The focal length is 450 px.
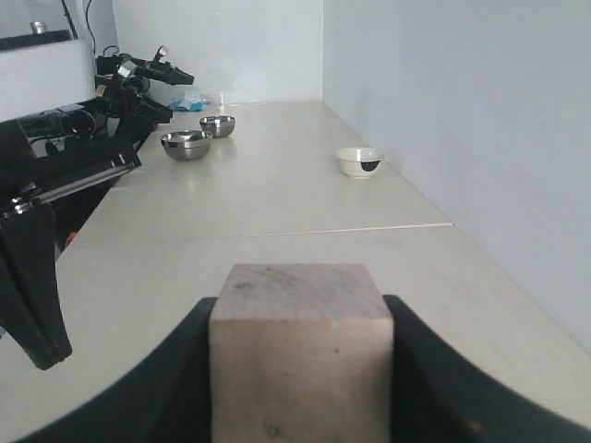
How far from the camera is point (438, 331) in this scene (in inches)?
23.06

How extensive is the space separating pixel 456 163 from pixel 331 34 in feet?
3.736

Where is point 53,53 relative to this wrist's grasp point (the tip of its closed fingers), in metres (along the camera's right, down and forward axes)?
(-0.090, -0.089, 0.049)

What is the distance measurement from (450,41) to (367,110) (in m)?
0.528

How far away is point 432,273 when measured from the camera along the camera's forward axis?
2.332 ft

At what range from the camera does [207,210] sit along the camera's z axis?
3.126 ft

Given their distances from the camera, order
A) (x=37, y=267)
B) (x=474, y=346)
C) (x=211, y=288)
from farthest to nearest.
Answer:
1. (x=211, y=288)
2. (x=474, y=346)
3. (x=37, y=267)

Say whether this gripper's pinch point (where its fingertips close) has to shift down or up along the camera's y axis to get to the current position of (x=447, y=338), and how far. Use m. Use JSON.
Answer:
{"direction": "down", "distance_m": 0.134}

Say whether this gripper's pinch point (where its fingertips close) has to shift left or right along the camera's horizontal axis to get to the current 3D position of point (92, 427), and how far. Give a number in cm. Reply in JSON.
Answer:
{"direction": "left", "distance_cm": 2.9}

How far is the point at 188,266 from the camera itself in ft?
2.439

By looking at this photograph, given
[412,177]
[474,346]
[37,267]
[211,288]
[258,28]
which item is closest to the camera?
[37,267]

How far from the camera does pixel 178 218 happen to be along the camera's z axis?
0.922 m

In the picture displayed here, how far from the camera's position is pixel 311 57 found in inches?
78.56

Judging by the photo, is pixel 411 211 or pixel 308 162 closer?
pixel 411 211

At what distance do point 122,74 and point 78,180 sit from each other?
0.871 meters

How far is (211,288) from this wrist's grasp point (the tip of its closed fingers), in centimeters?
58.4

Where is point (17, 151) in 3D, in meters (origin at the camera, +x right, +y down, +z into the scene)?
(-0.137, -0.026, 0.227)

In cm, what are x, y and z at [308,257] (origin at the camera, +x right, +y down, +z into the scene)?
(2.5, 9.1, 76.2)

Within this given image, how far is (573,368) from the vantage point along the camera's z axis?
522 millimetres

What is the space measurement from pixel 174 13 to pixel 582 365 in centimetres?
192.7

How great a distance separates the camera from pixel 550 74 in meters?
0.594

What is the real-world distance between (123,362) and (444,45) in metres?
0.775

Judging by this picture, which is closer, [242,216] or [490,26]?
[490,26]

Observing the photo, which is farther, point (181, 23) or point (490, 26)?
point (181, 23)

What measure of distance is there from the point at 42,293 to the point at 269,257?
550 millimetres

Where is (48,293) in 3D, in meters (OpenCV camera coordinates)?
(-0.121, 0.044, 0.226)

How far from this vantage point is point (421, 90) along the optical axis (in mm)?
992
